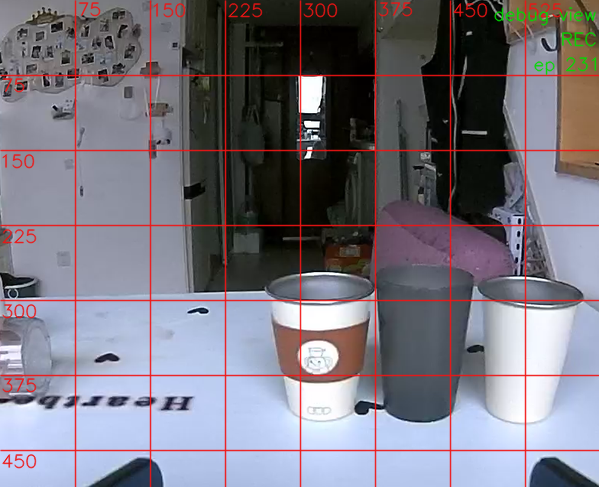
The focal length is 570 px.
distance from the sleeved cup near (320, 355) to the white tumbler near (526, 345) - 0.5 ft.
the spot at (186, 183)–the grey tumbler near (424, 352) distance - 8.8 ft.
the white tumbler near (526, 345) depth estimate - 1.2 ft.
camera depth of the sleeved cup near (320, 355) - 1.3 ft.
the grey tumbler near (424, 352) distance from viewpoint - 1.3 ft.
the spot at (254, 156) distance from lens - 14.8 ft.
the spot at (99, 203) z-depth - 9.6 ft.
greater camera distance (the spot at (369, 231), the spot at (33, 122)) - The spot at (369, 231).
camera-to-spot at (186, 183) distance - 9.8 ft.
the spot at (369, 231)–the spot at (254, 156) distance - 5.2 ft.
